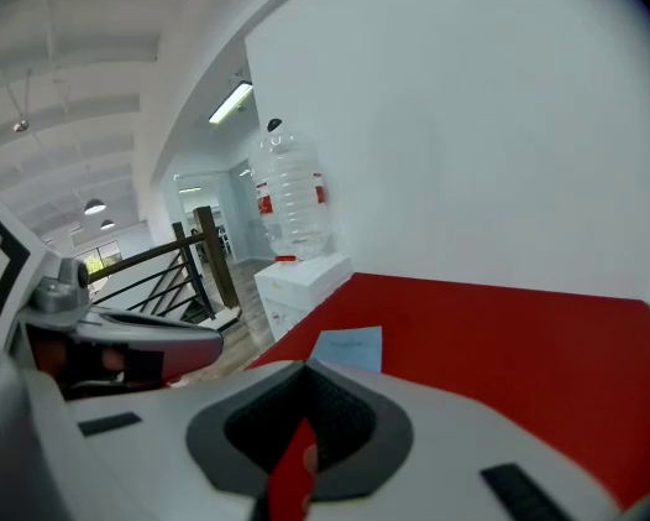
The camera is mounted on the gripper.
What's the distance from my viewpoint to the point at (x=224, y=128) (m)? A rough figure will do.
3.46
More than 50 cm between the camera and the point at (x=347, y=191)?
yep
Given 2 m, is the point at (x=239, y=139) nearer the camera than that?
nope
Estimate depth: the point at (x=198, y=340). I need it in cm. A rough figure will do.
10
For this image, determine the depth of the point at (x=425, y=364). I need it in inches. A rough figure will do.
13
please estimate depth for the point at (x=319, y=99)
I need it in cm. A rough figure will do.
60
